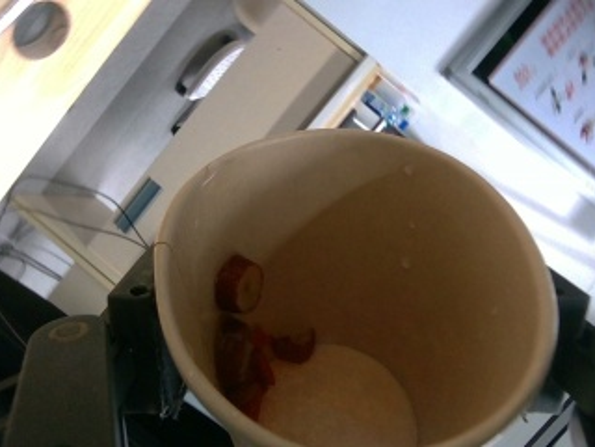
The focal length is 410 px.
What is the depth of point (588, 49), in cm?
130.3
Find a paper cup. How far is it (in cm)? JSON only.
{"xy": [387, 241], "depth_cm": 12.1}
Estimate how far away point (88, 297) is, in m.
1.488
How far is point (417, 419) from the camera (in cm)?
12.3
